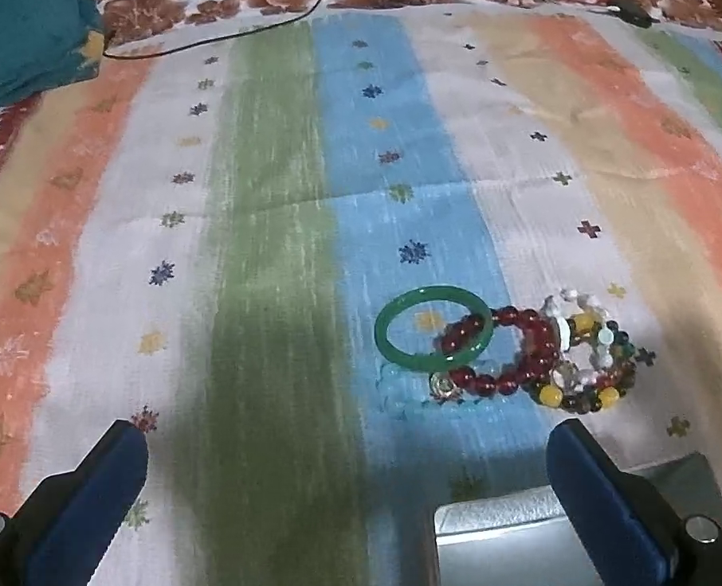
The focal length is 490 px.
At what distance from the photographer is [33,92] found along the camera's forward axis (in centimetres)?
56.6

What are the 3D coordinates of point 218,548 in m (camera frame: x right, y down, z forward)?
(-0.074, 0.135, 0.226)

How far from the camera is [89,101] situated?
52.4 cm

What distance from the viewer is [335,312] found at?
323 mm

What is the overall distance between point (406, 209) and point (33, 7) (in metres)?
0.736

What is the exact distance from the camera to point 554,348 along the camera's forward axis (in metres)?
0.292

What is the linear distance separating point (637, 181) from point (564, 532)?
0.319m

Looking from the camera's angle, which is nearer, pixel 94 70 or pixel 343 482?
pixel 343 482

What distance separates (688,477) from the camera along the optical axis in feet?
0.622

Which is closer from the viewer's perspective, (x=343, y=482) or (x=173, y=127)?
(x=343, y=482)

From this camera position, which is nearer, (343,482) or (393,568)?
(393,568)

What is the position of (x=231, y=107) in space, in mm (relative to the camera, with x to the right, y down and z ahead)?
(-138, -199, 484)

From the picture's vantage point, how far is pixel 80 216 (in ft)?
1.278

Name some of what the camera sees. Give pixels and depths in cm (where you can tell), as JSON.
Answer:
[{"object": "dark red bead bracelet", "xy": [507, 355]}, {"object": "striped bedspread", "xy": [276, 180], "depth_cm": 41.0}]

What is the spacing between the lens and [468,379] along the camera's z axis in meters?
0.285

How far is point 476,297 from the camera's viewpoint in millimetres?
319

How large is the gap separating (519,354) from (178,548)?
0.233 metres

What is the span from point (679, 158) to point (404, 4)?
1.529ft
